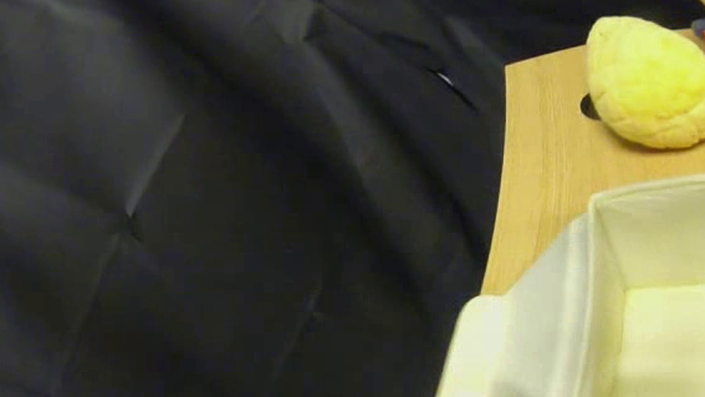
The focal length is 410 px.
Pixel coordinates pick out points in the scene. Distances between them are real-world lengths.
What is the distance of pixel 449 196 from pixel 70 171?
779mm

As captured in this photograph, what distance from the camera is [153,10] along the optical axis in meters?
0.63

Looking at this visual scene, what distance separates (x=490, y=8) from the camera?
69.1 centimetres

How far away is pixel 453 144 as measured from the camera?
905 mm

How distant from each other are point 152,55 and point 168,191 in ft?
0.93

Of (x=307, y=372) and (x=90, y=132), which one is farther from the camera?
(x=307, y=372)

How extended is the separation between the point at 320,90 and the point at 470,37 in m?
0.35

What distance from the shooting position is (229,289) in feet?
2.08

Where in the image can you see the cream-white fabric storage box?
(691,375)

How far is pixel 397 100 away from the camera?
84.2cm

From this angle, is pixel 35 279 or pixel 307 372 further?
pixel 307 372

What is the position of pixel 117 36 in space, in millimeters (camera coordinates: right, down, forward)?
(-374, -350, 579)

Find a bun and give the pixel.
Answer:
(654, 81)

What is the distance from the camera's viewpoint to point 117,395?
1.548 ft

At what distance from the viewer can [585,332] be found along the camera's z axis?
18.4 centimetres

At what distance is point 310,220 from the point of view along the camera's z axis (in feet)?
2.50

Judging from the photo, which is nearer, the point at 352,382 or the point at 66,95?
the point at 66,95

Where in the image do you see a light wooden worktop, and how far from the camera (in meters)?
[542, 163], 0.491 meters

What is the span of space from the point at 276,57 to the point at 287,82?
6.2 cm

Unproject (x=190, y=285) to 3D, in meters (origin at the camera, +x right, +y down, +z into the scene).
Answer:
(-0.253, 0.154, 0.592)
